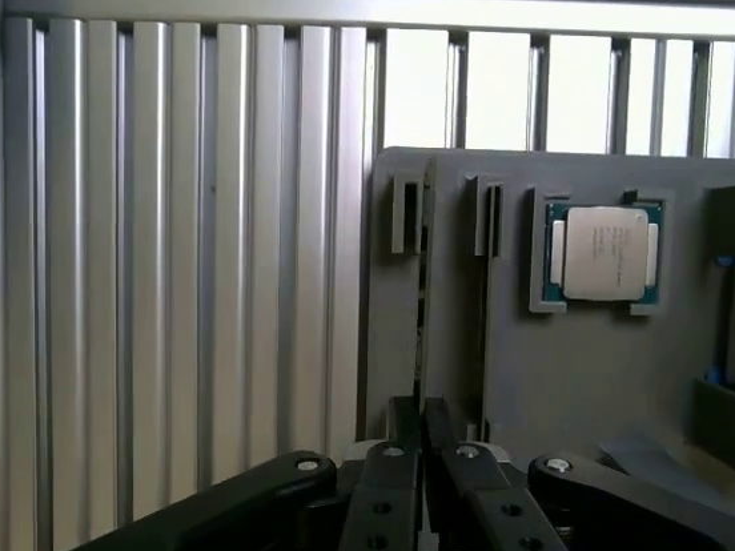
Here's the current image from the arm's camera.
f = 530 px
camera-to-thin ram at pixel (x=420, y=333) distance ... 9.8 in
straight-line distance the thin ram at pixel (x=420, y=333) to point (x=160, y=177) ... 5.8 in
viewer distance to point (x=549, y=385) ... 9.9 in
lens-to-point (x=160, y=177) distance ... 10.1 in
